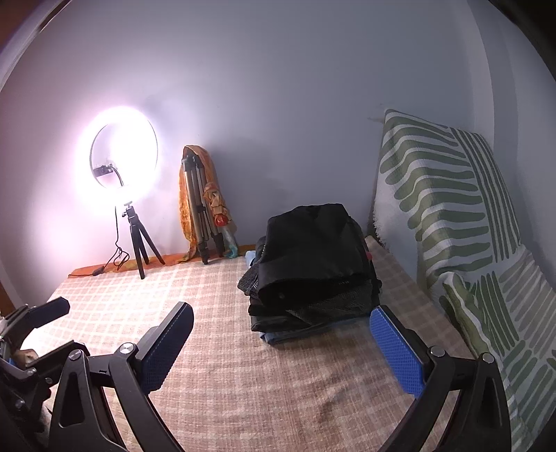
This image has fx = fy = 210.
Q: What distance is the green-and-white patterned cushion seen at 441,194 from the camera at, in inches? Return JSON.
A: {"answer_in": 16.6}
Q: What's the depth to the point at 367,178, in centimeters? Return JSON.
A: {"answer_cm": 62.1}
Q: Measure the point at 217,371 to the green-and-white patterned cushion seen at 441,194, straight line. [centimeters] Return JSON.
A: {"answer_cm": 62.3}
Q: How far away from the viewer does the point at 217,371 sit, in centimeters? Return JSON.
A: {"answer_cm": 30.4}
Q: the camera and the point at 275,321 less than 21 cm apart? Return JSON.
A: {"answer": false}
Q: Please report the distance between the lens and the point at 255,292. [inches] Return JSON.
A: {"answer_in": 14.3}
